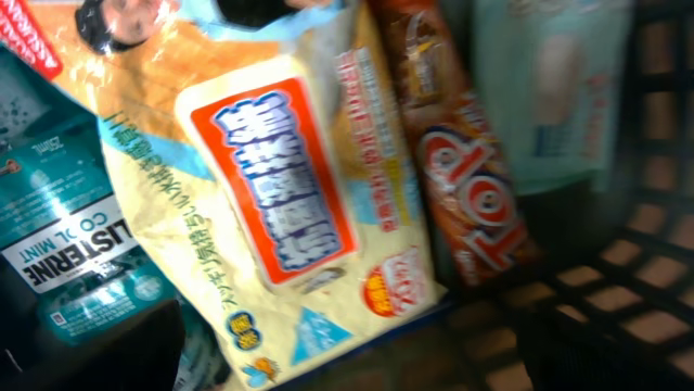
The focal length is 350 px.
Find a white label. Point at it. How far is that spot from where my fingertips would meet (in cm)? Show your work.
Where the fingertips would meet: at (345, 321), depth ≈ 9.5 cm
White label: at (66, 251), depth ≈ 15.2 cm
Forward = object depth - fingertip depth = 15.2 - 9.5 = 5.7 cm
Right of the fingertips ≈ -12.2 cm
Down from the fingertips ≈ -1.0 cm
Total distance = sqrt(forward^2 + right^2 + down^2) = sqrt(5.7^2 + (-12.2)^2 + (-1.0)^2) = 13.5 cm
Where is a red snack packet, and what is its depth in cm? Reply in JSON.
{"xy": [453, 142], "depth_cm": 18.1}
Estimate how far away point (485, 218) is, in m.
0.193
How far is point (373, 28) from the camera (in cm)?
13.6
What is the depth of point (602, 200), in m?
0.219
